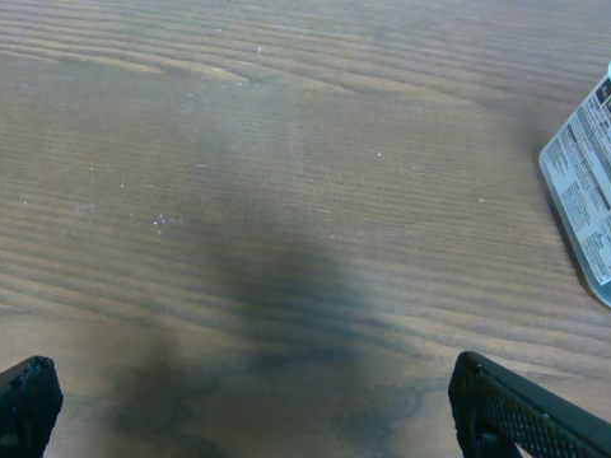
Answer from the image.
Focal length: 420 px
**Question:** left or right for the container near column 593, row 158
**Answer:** right

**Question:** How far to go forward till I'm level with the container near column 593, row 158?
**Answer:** 13 centimetres

